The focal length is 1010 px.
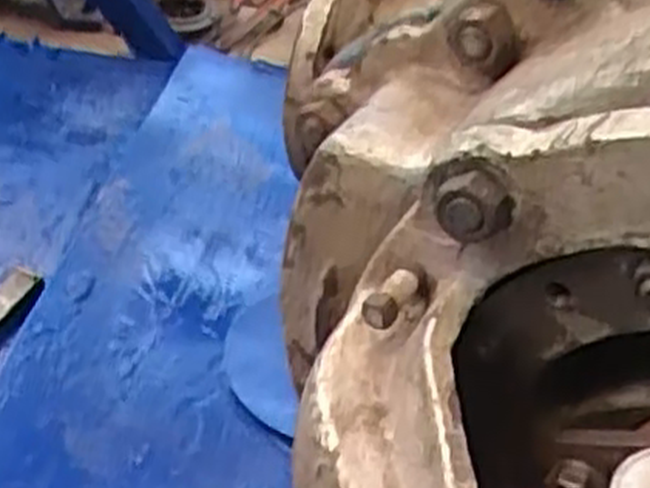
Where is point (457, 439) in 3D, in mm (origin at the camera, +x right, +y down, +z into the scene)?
(46, 68, 360)

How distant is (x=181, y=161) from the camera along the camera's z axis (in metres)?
0.934

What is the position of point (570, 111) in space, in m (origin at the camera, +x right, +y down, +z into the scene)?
(0.089, -0.048, 0.374)

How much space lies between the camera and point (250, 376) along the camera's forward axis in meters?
0.752

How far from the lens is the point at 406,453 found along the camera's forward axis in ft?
1.235

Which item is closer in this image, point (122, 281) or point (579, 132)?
point (579, 132)

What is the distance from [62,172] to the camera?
93.4 centimetres

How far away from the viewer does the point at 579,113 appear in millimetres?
370

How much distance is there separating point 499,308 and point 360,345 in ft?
0.191

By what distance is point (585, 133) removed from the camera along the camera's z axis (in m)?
0.363

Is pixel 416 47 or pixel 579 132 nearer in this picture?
pixel 579 132

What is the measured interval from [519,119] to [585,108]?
26mm

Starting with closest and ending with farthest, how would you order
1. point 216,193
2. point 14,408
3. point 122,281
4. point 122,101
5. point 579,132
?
point 579,132 → point 14,408 → point 122,281 → point 216,193 → point 122,101

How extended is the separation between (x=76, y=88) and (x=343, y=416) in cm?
72.5

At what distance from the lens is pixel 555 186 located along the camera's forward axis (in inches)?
14.59

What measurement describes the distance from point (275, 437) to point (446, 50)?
35.7 cm

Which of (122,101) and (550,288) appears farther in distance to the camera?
(122,101)

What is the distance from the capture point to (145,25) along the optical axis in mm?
1080

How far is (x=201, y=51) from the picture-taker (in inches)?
42.49

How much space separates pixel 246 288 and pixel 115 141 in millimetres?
251

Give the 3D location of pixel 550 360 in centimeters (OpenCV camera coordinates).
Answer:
(9.3, 4.8, 42.8)

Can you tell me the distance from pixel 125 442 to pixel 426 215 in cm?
38.3

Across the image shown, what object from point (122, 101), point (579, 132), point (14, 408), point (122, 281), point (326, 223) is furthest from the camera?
point (122, 101)
